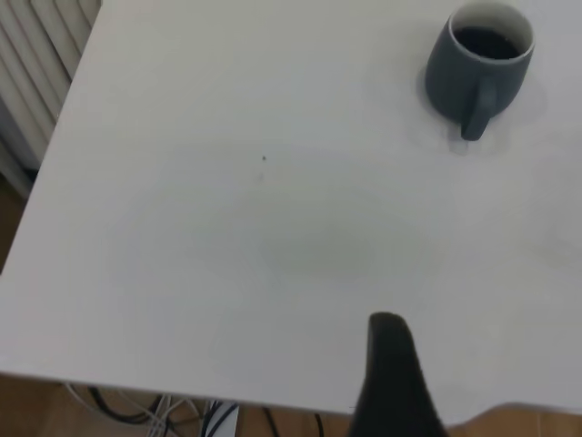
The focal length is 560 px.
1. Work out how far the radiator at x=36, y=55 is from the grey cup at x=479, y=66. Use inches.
29.7 in
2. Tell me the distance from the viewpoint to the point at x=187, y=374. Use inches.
17.7 in
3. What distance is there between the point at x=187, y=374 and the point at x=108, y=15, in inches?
16.7 in
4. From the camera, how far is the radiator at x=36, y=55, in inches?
37.0 in
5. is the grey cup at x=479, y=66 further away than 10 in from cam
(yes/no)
Yes
